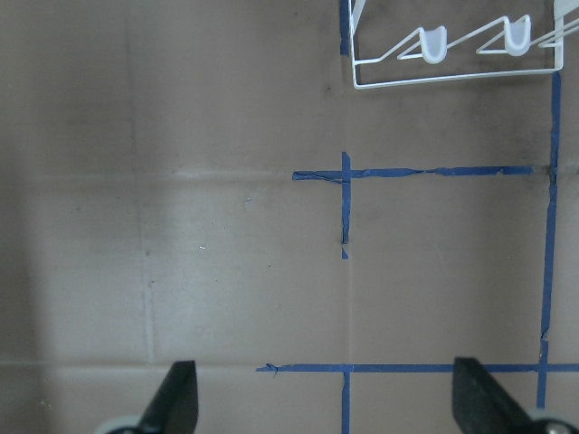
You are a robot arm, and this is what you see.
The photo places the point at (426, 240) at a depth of 500 millimeters.
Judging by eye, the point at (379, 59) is 475 millimeters from the camera.
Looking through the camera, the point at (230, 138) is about 498 millimeters away.
